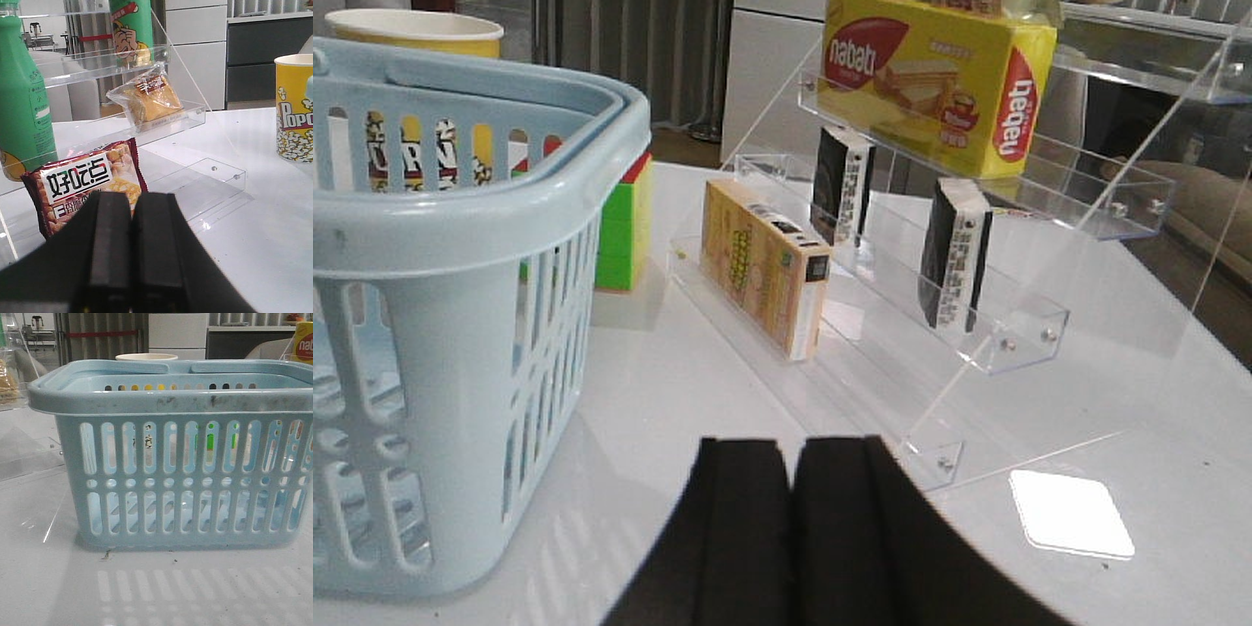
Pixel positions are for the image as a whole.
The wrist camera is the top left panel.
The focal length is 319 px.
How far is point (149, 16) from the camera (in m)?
0.508
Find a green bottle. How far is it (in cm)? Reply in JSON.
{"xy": [15, 98], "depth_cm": 34.2}
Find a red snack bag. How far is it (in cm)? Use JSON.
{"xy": [87, 182], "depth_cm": 36.1}
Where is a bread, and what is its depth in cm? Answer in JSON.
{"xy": [148, 98], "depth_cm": 46.5}
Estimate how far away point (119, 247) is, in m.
0.084
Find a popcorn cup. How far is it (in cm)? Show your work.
Location: (302, 107)
Opposite edges: (307, 54), (307, 162)
Span in the image = 162 − 54 = 108 px
Actual span ≈ 19.6 cm
Distance from the camera = focal length × actual span / span in the image = 319 × 19.6 / 108 = 57.9 cm
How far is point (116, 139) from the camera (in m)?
0.422
